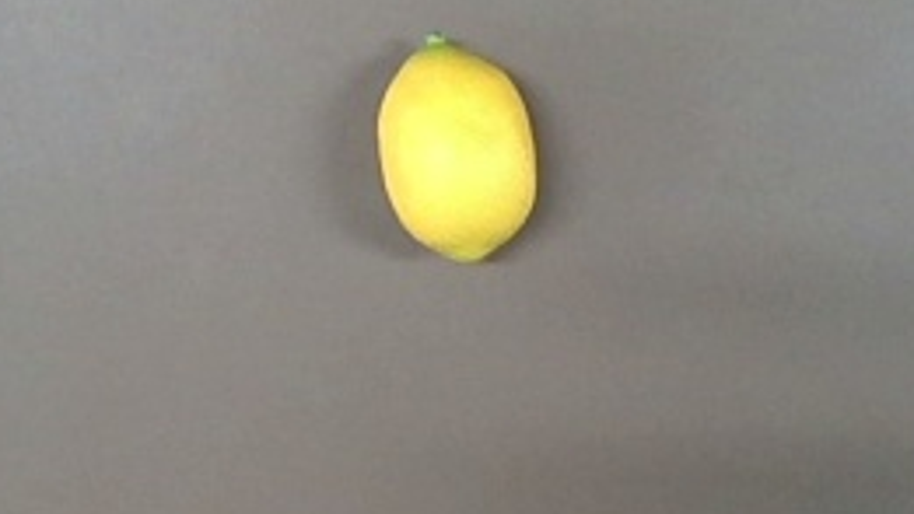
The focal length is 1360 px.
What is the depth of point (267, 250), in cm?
59.7
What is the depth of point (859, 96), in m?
0.581
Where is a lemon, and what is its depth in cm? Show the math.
Location: (457, 141)
Edges: (457, 47), (457, 260)
Apparent size = 260 − 47 = 213 px
True size ≈ 8.6 cm
Distance from the camera = focal length × true size ÷ apparent size = 1360 × 8.6 ÷ 213 = 54.9 cm
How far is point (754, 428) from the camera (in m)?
0.605
